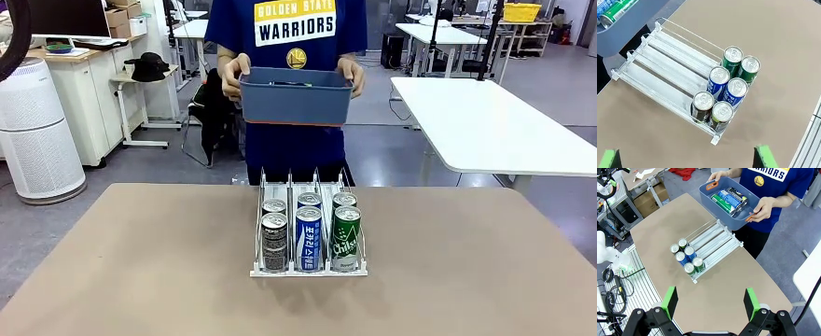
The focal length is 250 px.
> Depth to the dispenser at (669,54), please.
~79.1 cm.
> How far would I have to move to get from the point at (761,97) to the point at (607,52) in a straight line?
~47.3 cm.
> What depth does the camera see the point at (719,51) at?
~82.0 cm.
> The point at (607,52) vs the point at (784,47): is the first one farther from the camera?
No.
> From where this photo was taken, how far away is the point at (662,114)?
~71.1 cm.
> Looking at this photo, what's the depth of the point at (634,110)?
~70.5 cm.
> How far does the point at (761,97) lie from the point of view of this shot?
~76.6 cm.
> how far is it the dispenser at (669,54) to the point at (662,114)
~19.9 cm.
